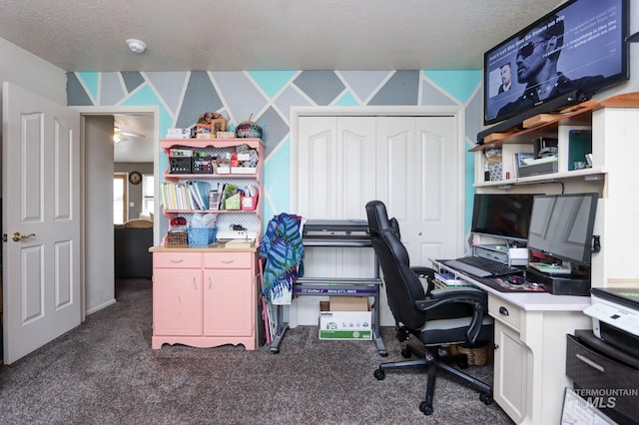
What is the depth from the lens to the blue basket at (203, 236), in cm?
248.0
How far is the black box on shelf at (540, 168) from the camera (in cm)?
179.0
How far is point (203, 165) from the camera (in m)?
2.53
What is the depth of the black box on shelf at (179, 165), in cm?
252.1
